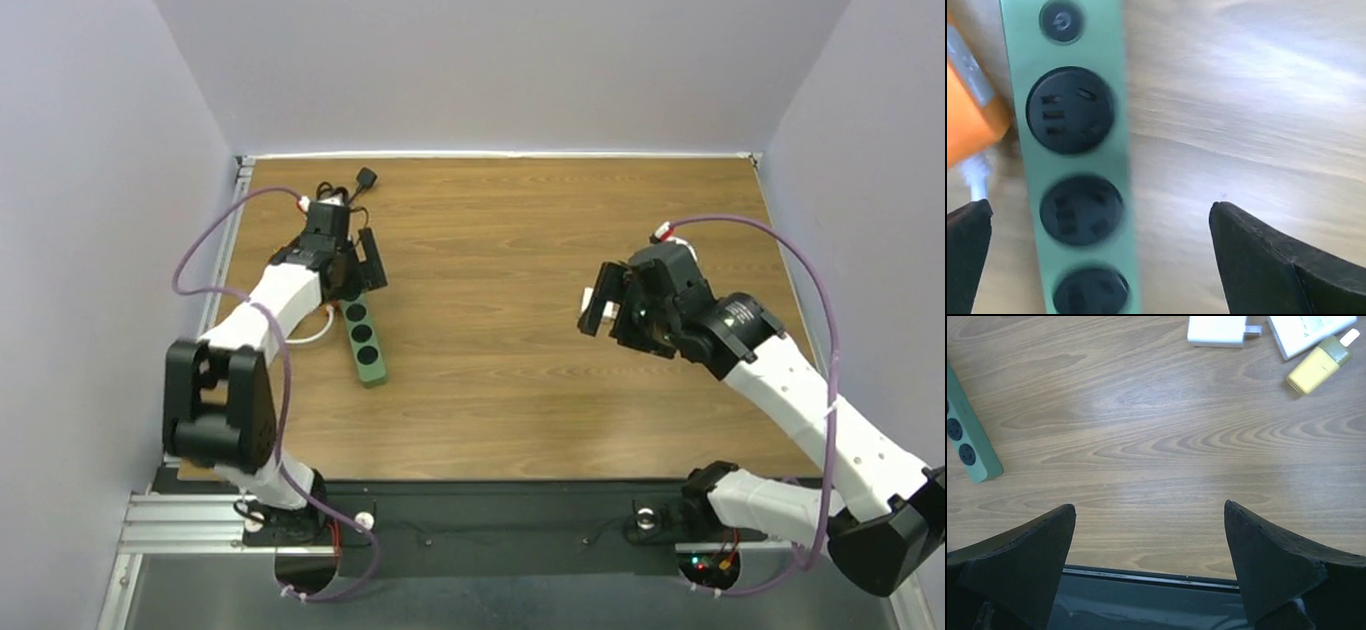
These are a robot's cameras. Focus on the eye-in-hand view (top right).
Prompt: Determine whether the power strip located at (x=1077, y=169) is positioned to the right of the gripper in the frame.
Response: no

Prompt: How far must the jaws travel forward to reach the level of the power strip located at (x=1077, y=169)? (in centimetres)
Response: 3.2

